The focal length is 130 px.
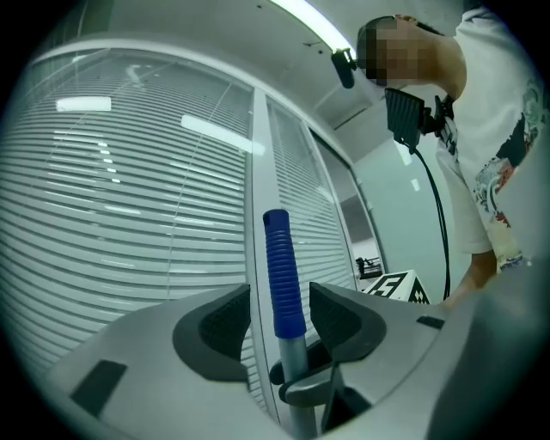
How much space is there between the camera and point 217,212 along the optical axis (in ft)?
0.967

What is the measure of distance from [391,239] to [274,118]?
155.5 cm

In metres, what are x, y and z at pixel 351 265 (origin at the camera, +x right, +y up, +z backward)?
(0.336, -0.215, -0.547)

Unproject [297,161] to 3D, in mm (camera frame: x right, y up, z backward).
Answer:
(94, 299, -628)

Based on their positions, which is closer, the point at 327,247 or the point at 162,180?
the point at 162,180

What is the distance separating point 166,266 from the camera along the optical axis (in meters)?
0.190

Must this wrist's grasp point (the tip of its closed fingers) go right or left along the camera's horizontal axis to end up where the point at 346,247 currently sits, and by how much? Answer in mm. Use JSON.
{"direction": "right", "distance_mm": 320}

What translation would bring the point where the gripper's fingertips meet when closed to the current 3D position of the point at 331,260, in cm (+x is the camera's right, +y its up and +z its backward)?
(19.9, -10.8, -37.6)

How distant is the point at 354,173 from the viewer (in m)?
1.561

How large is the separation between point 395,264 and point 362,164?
1.287 m

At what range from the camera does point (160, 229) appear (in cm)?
20.4

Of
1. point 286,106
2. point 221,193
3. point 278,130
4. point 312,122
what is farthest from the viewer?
point 312,122

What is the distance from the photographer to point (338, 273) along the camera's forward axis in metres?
0.485

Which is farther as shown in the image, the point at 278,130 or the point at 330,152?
the point at 330,152

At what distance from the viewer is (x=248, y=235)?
30.4 centimetres

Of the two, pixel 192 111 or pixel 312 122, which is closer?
pixel 192 111

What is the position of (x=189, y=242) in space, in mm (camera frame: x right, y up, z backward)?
(-184, -46, -233)

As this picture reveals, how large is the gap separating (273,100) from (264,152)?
81.0 centimetres

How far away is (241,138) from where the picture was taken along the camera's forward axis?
43.5cm

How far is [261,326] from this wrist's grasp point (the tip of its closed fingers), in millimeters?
194

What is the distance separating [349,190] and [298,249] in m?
2.152

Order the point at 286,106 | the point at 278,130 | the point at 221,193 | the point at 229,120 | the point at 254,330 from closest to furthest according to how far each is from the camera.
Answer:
the point at 254,330 → the point at 221,193 → the point at 229,120 → the point at 278,130 → the point at 286,106

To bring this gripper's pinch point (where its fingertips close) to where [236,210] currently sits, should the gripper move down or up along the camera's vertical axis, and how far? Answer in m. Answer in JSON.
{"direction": "up", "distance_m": 0.080}

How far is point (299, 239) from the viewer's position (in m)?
0.420

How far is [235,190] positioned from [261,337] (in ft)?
1.172

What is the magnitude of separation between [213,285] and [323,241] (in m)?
0.412

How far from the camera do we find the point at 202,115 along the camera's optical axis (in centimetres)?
36.2
